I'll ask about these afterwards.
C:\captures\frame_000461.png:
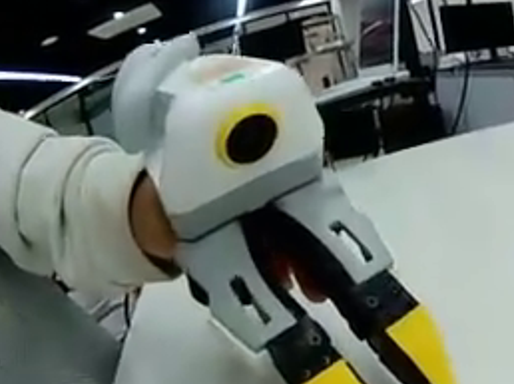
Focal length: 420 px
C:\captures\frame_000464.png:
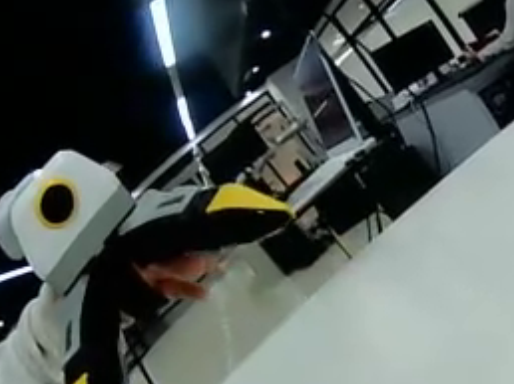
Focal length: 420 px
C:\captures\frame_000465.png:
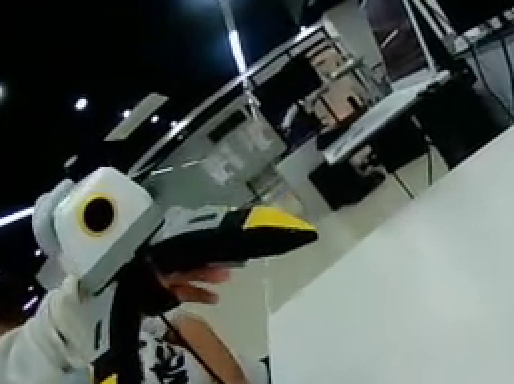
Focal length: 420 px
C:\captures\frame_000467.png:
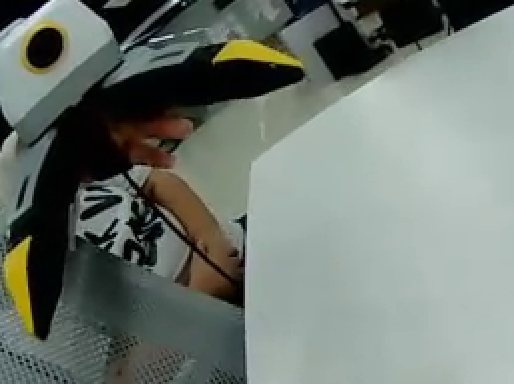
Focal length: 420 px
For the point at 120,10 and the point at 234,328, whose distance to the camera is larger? point at 120,10
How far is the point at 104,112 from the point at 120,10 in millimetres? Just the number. 6107
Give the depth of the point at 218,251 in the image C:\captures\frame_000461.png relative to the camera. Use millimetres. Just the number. 182
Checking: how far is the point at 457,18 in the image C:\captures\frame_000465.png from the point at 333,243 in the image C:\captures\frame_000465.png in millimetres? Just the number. 1838
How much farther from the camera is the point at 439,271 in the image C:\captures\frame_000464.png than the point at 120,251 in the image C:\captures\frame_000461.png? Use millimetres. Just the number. 164
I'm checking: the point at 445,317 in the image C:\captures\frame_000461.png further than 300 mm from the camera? no
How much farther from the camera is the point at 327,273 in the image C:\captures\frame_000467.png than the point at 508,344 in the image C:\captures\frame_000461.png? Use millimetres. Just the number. 65
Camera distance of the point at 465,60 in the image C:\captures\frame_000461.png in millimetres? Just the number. 2327
